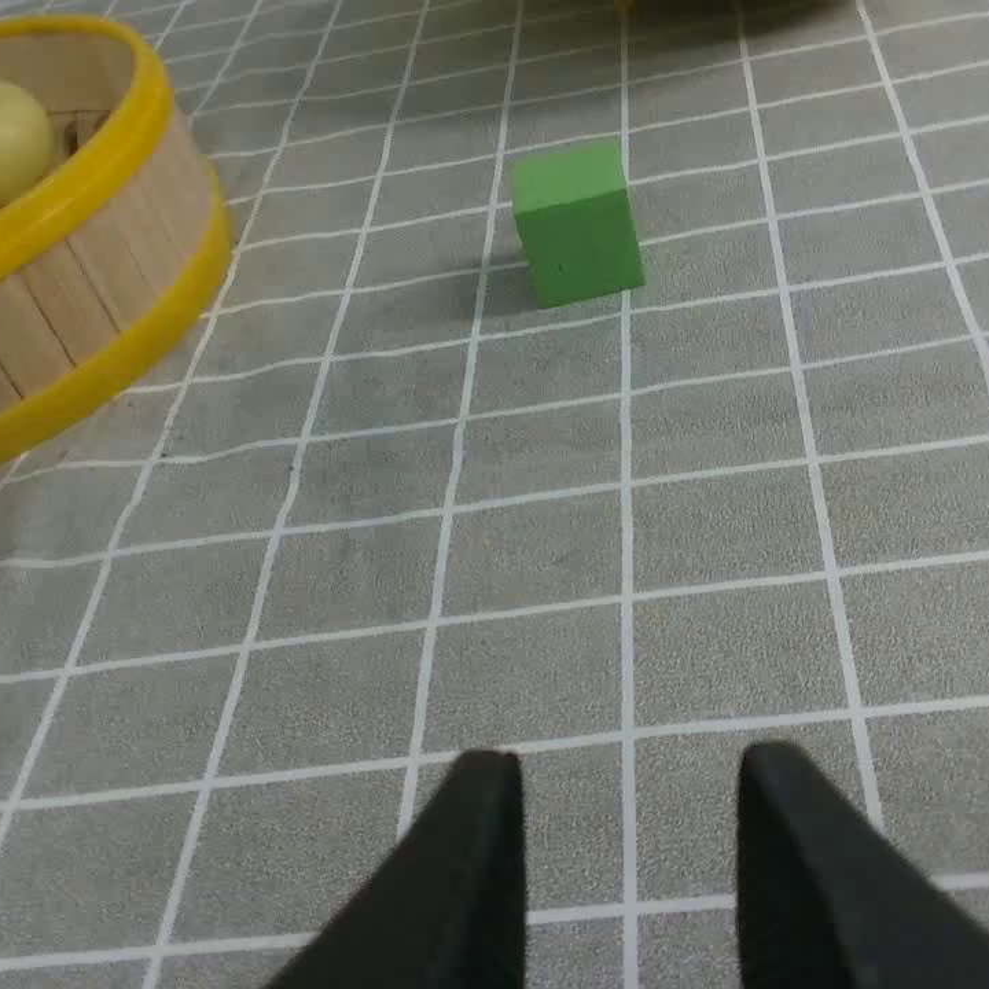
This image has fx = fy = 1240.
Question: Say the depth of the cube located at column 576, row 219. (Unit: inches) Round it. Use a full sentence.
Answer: The cube located at column 576, row 219 appears at a camera distance of 15 in.

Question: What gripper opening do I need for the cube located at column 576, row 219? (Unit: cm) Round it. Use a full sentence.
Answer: The real width of the cube located at column 576, row 219 is roughly 4 cm.

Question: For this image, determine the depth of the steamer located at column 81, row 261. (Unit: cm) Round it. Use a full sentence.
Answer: Measured from the camera, the steamer located at column 81, row 261 is 39 cm away.

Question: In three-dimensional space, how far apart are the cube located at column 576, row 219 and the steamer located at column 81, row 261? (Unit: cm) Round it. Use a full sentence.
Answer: Between the cube located at column 576, row 219 and the steamer located at column 81, row 261, the distance is 15 cm.

